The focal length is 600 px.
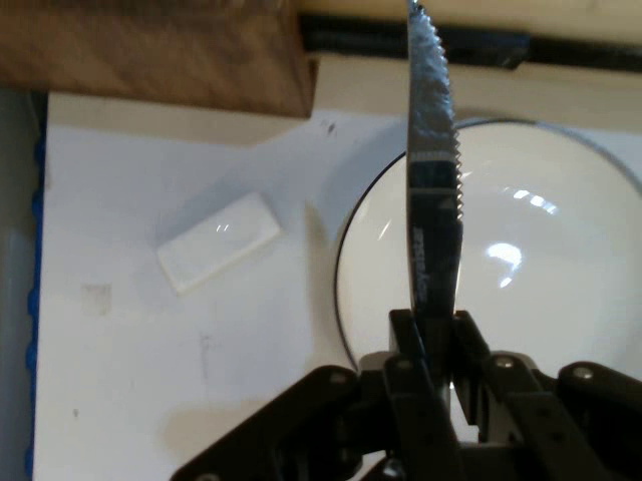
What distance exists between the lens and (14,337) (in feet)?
2.193

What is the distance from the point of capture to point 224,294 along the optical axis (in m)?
0.375

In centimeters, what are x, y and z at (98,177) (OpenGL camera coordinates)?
(-14.3, 4.0, -39.3)

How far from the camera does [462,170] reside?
0.367m

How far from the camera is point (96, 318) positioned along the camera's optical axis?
0.381 meters

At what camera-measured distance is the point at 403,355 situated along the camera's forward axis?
0.144 meters

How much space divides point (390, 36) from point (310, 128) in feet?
0.295

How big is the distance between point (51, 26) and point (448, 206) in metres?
0.239

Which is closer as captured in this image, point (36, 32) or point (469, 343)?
point (469, 343)

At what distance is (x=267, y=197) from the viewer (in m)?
0.380

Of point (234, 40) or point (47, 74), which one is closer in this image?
point (234, 40)

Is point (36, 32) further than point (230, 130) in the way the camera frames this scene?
No

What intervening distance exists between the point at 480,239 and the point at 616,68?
0.383 ft

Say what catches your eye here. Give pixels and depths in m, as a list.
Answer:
- knife [430,169]: 0.161 m
- white block [219,243]: 0.370 m
- plate [542,251]: 0.360 m

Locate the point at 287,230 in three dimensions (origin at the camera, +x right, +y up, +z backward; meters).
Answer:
(-0.021, 0.006, -0.376)

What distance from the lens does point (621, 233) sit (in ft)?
1.162

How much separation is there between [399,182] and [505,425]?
0.242 meters

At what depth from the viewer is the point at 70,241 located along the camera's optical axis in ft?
1.276
